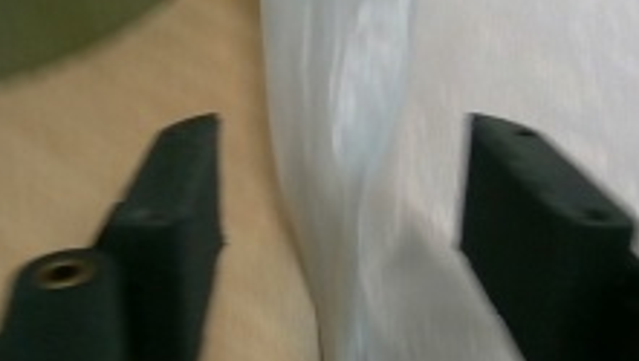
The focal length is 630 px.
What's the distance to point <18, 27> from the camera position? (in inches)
~5 inches
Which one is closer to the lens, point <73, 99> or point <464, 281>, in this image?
Point <464, 281>
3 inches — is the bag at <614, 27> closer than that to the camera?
Nope
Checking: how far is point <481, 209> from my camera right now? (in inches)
~4 inches
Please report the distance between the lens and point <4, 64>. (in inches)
~5 inches
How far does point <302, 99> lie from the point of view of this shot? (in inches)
~5 inches
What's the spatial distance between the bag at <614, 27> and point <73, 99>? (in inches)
~5 inches
